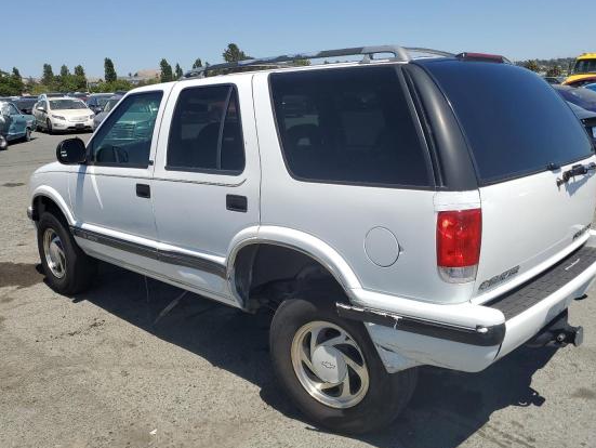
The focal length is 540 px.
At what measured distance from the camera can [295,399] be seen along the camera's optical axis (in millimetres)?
3086

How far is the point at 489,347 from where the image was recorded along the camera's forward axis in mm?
2279

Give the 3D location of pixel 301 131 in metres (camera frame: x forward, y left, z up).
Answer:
(2.94, -0.02, 0.50)

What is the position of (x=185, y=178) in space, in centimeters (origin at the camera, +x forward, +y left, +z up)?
(348, 72, 29)

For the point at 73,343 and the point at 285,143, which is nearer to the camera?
the point at 285,143

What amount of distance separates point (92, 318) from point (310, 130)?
2.79m

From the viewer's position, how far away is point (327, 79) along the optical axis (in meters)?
2.83

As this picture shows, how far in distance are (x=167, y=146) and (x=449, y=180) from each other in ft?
6.80

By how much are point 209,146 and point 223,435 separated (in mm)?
1708

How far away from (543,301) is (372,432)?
1.12 m

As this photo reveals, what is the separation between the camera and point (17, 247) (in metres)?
6.84

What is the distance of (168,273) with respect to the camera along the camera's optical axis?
381cm

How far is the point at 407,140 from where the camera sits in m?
2.47

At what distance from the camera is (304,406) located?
3.04 meters

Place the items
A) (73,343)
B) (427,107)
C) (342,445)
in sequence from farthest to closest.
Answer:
(73,343) → (342,445) → (427,107)

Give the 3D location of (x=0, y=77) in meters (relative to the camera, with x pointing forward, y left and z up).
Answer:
(65.85, 35.74, 17.63)

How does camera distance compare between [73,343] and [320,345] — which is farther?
[73,343]

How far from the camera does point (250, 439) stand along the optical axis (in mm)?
2932

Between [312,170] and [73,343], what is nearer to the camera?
[312,170]

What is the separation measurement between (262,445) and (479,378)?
1.46m

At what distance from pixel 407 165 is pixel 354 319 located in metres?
0.79

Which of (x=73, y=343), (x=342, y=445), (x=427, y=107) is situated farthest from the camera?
(x=73, y=343)

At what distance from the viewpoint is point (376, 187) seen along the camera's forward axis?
2.51 m
